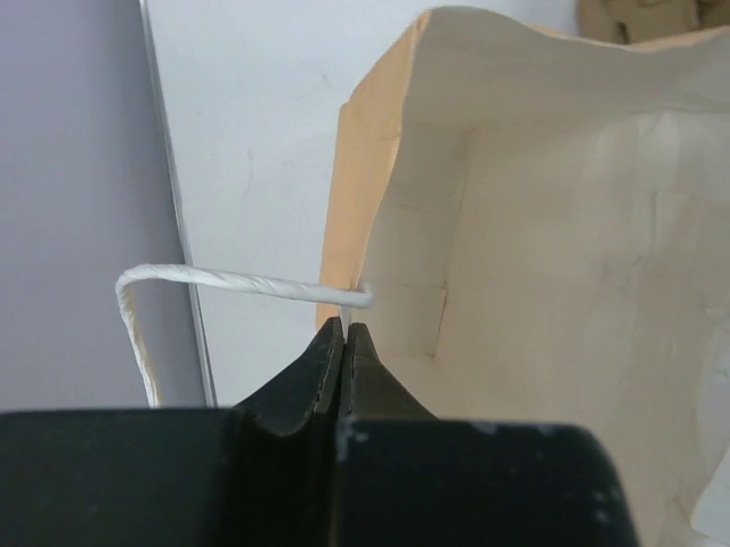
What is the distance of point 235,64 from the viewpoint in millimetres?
446

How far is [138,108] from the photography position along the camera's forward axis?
20.21 inches

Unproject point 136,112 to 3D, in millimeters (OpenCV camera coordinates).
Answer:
(-260, -191, 510)

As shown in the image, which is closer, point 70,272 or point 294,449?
point 294,449

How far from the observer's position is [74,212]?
43.6cm

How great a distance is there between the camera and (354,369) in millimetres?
98

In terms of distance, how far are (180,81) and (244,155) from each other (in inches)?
4.38

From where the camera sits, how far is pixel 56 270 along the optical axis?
41.7 cm

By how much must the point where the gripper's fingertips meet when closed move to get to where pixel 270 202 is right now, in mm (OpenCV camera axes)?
(-88, -95, 308)

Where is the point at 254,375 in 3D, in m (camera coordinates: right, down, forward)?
(-0.120, 0.108, 0.501)

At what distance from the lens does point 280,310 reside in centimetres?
47.4

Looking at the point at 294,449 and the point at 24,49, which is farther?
the point at 24,49

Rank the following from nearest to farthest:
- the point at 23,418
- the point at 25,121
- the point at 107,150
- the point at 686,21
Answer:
1. the point at 23,418
2. the point at 686,21
3. the point at 25,121
4. the point at 107,150

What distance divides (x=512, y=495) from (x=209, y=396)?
0.563m

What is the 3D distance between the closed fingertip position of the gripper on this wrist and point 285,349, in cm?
34.4

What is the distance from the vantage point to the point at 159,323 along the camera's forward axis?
0.526 meters

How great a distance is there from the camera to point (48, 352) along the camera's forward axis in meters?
0.408

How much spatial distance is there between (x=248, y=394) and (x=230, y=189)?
22.9 cm

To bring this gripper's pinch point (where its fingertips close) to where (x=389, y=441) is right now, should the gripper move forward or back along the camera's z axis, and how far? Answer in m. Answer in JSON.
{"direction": "back", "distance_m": 0.117}

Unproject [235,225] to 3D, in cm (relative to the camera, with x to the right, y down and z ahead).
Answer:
(-13.5, -5.7, 47.7)

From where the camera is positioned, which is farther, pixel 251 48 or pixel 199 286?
pixel 199 286

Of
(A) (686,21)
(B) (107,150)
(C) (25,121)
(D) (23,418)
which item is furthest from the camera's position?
(B) (107,150)

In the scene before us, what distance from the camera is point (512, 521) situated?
0.094 ft

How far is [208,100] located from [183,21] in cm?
8.6

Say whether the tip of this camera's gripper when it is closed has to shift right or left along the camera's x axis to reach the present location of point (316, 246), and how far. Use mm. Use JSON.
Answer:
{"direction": "left", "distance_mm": 41}

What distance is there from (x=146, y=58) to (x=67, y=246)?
25.2cm

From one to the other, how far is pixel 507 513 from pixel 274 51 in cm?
47.3
